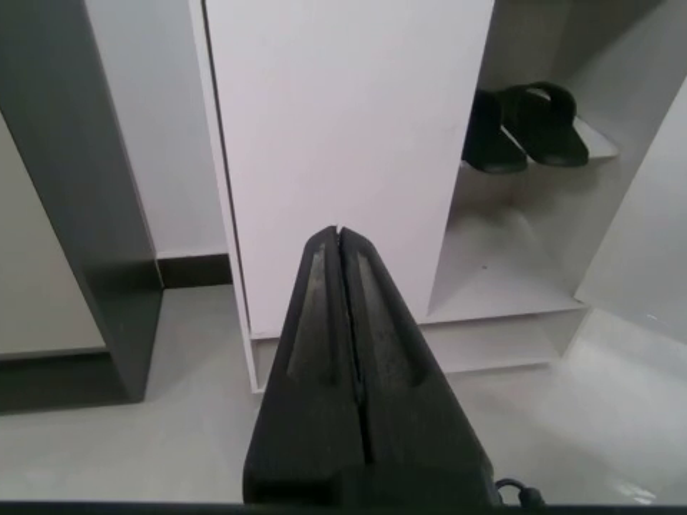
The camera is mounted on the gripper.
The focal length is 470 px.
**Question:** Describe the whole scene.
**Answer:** A black gripper with its two fingers closed together points toward a white cabinet standing on a pale, shiny floor. The right side of the cabinet is open, showing shelves with dark footwear on one of them. On the left there is part of another piece of furniture with a dark grey side and a light front.

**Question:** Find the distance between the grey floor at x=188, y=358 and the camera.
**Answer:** 24.2 inches

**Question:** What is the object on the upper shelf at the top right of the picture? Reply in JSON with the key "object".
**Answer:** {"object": "a pair of dark slippers"}

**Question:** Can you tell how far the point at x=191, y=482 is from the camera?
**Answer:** 19.6 inches

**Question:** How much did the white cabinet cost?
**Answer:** I can't tell its price from the photo.

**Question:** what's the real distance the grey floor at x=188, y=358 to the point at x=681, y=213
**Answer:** 22.6 inches

